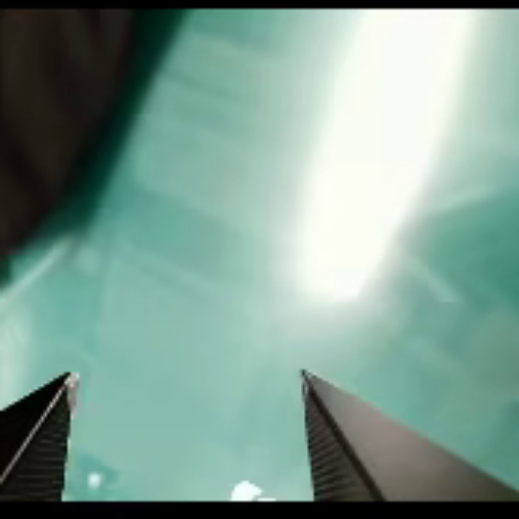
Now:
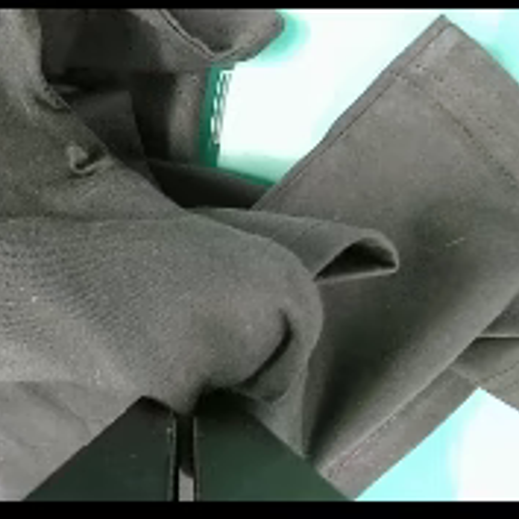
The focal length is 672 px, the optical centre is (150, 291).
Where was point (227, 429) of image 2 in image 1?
on the gripper
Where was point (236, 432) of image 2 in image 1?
on the gripper
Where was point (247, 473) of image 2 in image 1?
on the gripper
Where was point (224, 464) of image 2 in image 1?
on the gripper
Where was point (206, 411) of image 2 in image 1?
on the gripper
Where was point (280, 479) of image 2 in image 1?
on the gripper
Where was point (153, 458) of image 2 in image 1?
on the gripper
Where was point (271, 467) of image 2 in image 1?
on the gripper
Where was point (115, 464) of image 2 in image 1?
on the gripper
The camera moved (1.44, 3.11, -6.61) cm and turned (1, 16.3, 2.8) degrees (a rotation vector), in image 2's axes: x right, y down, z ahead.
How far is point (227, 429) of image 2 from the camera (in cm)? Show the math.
Same point in image 1: it moves with the camera, so can't triangulate
Depth ≈ 12.9 cm
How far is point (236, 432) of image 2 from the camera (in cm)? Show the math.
Same point in image 1: it moves with the camera, so can't triangulate
Depth ≈ 12.7 cm
